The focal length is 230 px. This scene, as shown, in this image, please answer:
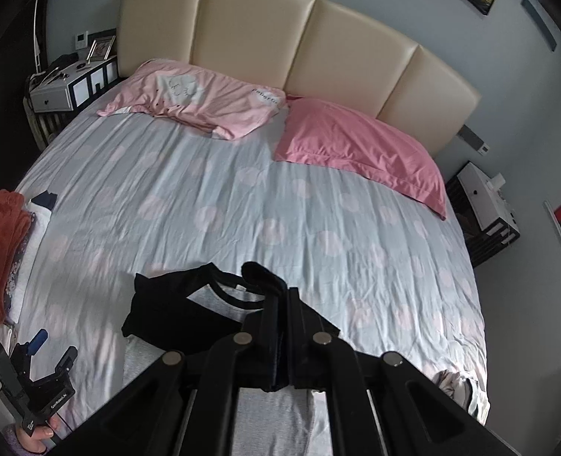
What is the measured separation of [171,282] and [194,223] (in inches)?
5.95

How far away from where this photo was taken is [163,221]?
0.476 meters

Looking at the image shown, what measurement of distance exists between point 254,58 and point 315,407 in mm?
1172

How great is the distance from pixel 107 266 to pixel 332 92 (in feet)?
3.411

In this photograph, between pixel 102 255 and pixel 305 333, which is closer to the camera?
pixel 305 333

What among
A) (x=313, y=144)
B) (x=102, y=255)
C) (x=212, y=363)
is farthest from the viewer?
(x=313, y=144)

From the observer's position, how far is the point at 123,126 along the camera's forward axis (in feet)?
2.002

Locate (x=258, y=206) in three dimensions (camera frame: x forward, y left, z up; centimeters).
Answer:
(56.7, 5.4, 5.3)

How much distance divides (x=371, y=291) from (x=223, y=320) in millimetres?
350

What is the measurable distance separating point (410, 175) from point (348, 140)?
27.3 cm

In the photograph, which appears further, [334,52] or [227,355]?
[334,52]

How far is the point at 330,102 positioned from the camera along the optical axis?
852 mm

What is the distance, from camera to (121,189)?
1.590 feet

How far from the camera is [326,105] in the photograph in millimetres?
785

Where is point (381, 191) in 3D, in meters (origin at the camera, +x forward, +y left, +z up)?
(0.741, -0.352, 0.129)

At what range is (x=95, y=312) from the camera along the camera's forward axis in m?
0.321

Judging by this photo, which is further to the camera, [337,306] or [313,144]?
[313,144]

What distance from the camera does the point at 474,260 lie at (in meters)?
1.159

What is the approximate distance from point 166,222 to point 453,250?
95.6 cm

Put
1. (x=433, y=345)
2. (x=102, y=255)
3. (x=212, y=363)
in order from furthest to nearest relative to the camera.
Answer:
(x=433, y=345), (x=102, y=255), (x=212, y=363)

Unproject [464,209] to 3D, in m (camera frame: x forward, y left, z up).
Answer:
(1.088, -1.143, 0.121)

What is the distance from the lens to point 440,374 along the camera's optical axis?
402 mm

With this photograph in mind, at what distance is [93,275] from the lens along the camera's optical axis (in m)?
0.358
